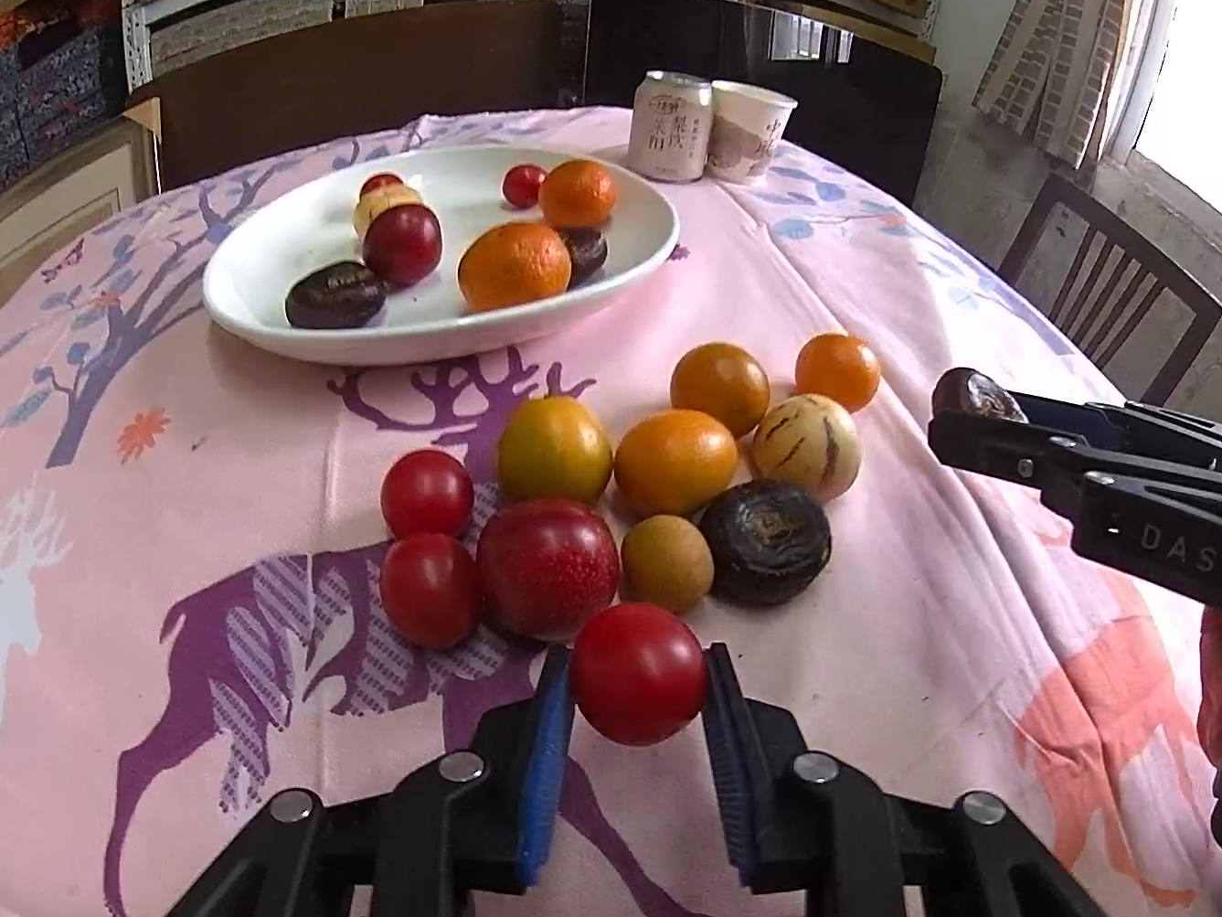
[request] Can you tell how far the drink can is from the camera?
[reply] 35.3cm
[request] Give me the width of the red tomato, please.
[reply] 2.7cm
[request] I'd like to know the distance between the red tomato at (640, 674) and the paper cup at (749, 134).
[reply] 44.3cm
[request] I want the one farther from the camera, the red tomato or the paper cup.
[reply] the paper cup
